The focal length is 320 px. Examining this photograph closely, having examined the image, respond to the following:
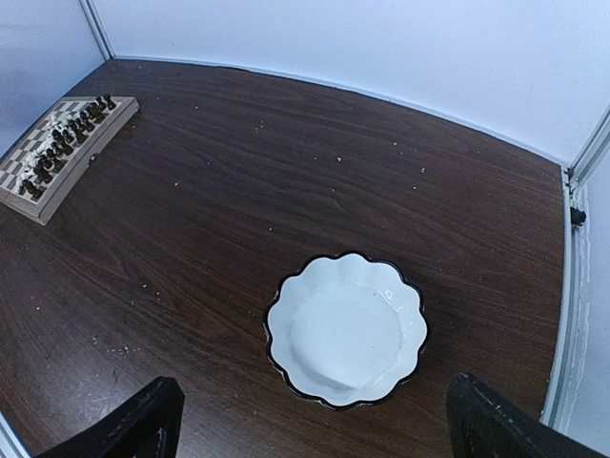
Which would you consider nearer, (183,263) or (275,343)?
(275,343)

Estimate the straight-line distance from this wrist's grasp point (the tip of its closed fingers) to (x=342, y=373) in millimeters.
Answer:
195

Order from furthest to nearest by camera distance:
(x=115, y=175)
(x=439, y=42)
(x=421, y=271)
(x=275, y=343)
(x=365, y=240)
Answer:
(x=115, y=175), (x=439, y=42), (x=365, y=240), (x=421, y=271), (x=275, y=343)

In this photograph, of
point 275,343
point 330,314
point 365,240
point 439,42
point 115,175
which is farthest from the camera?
point 115,175

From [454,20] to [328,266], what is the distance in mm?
378

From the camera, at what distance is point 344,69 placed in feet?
1.683

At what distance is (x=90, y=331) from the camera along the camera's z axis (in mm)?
304

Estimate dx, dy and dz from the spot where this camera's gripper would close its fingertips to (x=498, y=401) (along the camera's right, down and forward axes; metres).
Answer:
(0.050, -0.007, -0.022)

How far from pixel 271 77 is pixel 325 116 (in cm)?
16.2

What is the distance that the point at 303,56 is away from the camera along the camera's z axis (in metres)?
0.528

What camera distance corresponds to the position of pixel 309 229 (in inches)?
14.42

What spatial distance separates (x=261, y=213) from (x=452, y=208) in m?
0.232

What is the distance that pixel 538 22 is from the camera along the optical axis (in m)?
0.292

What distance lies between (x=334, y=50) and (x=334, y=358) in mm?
468

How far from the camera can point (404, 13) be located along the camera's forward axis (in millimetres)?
386

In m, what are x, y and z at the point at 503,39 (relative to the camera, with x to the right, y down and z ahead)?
(0.269, -0.259, 0.340)

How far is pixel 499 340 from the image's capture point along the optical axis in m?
0.279

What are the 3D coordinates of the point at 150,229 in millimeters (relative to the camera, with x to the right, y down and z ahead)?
(-203, 3, 380)

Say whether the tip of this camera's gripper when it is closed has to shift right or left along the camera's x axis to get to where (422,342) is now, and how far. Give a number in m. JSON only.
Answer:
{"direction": "right", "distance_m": 0.093}

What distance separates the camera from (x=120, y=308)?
32.1cm

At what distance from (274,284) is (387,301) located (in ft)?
0.383

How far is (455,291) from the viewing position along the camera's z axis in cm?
31.4

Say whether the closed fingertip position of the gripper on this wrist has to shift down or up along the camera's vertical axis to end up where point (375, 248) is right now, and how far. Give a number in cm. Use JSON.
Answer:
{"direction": "up", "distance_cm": 3.1}

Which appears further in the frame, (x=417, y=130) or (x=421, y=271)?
(x=417, y=130)

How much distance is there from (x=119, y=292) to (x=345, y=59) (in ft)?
1.601

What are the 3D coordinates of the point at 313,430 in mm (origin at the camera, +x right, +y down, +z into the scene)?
(3, 181, 250)

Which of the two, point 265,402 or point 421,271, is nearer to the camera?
point 265,402
